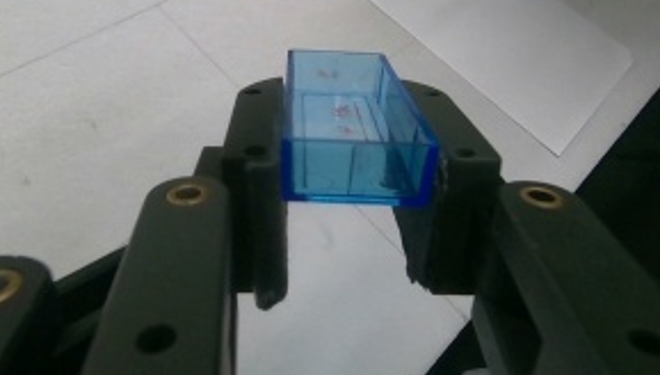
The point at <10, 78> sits 7.7 inches from the camera.
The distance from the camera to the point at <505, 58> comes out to 10.7 inches.
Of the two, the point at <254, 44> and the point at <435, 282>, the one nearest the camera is the point at <435, 282>.
